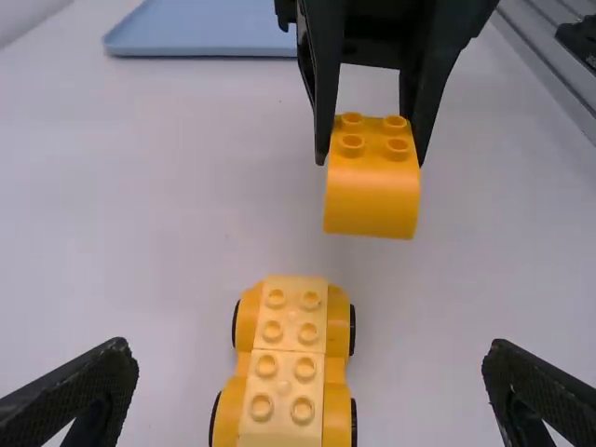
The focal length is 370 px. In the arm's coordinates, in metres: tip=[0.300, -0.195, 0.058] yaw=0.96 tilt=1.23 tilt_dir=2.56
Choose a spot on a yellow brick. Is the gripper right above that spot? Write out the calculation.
Yellow brick: at (282, 405)
Going straight down, the gripper lands at: (318, 424)
Offset right in the picture ≈ -0.013 m
Offset up in the picture ≈ 0.007 m
Picture right, in the arm's axes = (cos(yaw), sin(yaw)) = (cos(0.96), sin(0.96)) = (0.574, 0.819)
Picture up, in the arm's axes = (-sin(yaw), cos(yaw)) = (-0.819, 0.574)
Move = offset right × picture right + offset up × picture up = -0.013 × (0.574, 0.819) + 0.007 × (-0.819, 0.574) = (-0.013, -0.007) m
New position = tip + move = (0.300, -0.195) + (-0.013, -0.007) = (0.287, -0.202) m
Distance to move = √((-0.013)² + (-0.007)²) = 0.015 m
Lined up (within 0.02 m)? 0.015 < 0.02, so yes
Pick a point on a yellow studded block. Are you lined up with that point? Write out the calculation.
Yellow studded block: at (373, 171)
Going straight down, the gripper lands at: (318, 424)
Offset right in the picture ≈ 0.024 m
Offset up in the picture ≈ 0.057 m
Picture right, in the arm's axes = (cos(yaw), sin(yaw)) = (cos(0.96), sin(0.96)) = (0.574, 0.819)
Picture up, in the arm's axes = (-sin(yaw), cos(yaw)) = (-0.819, 0.574)
Move = offset right × picture right + offset up × picture up = 0.024 × (0.574, 0.819) + 0.057 × (-0.819, 0.574) = (-0.033, 0.052) m
New position = tip + move = (0.300, -0.195) + (-0.033, 0.052) = (0.267, -0.143) m
Distance to move = √((-0.033)² + 0.052²) = 0.062 m
Lined up (within 0.02 m)? 0.062 ≥ 0.02, so no
